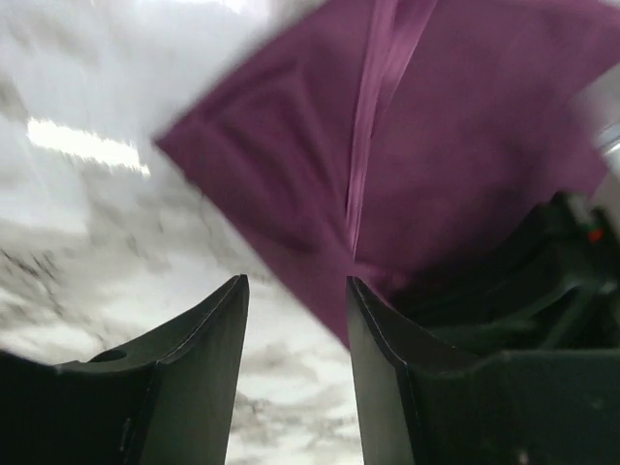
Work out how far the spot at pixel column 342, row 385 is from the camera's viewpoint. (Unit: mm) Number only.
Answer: 260
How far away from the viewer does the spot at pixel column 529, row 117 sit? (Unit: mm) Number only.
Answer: 199
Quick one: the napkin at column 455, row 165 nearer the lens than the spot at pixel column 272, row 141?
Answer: No
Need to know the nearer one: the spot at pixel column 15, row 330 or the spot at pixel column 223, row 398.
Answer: spot at pixel column 223, row 398
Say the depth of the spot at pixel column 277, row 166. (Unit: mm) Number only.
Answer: 175
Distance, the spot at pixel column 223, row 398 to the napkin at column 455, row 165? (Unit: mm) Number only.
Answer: 164
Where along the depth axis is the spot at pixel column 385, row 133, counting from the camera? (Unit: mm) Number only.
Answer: 183
